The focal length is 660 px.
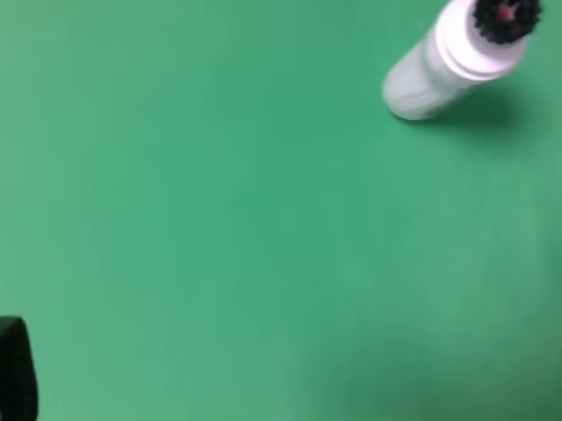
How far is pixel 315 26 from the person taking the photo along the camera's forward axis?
410 millimetres

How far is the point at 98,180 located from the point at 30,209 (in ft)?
0.144

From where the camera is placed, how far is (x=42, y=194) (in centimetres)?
39.8

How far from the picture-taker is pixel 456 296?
409mm

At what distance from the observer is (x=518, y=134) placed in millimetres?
414

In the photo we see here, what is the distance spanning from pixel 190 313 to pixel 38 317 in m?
0.090

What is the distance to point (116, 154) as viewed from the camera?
15.80 inches

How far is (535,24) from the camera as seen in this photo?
26.5 cm

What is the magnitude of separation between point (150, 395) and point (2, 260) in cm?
12.0

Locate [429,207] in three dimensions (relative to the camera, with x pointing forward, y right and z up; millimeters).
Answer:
(410, 92, 2)

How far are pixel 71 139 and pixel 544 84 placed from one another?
0.295m

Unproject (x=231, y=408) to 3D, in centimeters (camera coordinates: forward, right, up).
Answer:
(40.0, -3.0, -11.9)

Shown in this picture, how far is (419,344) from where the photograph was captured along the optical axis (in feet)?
1.337

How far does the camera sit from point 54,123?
400 millimetres

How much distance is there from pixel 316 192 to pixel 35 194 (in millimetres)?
171

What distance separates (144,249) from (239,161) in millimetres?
79

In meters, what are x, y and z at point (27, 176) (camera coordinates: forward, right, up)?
(0.398, -0.153, 0.021)

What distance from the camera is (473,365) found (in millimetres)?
409
